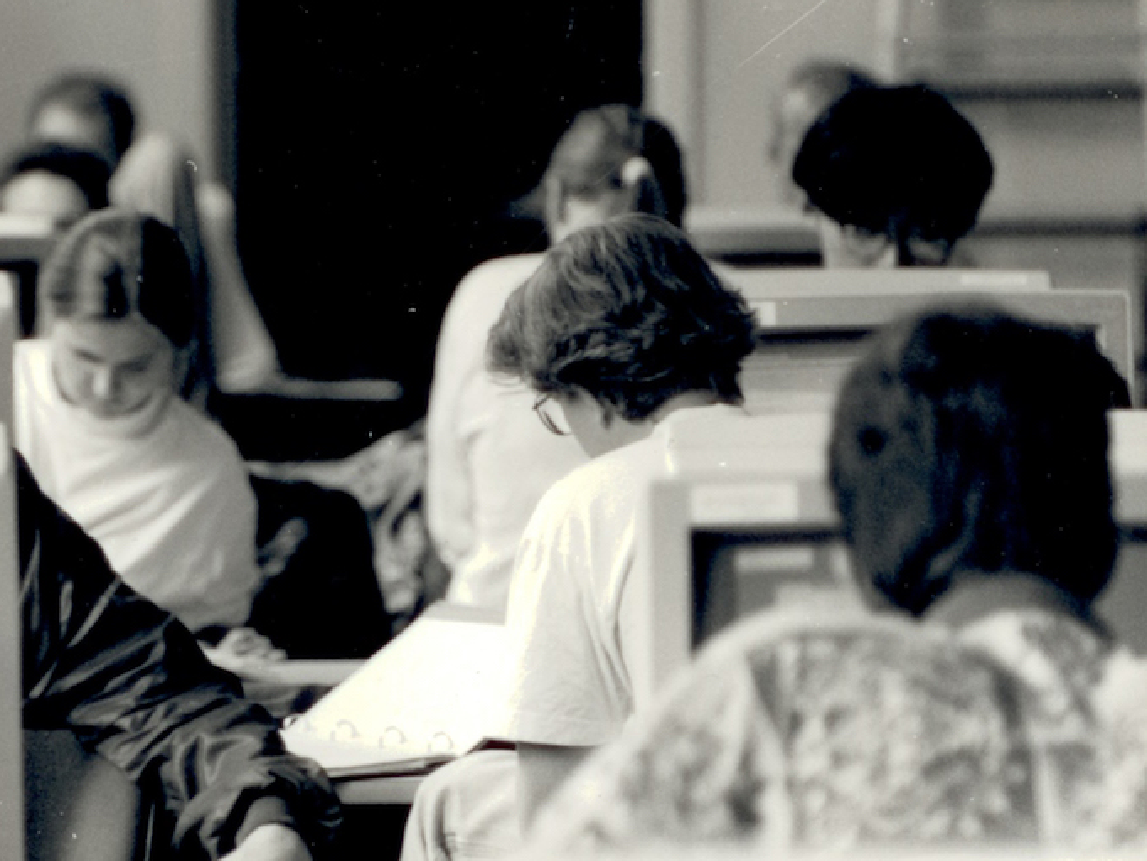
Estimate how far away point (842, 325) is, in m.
7.013
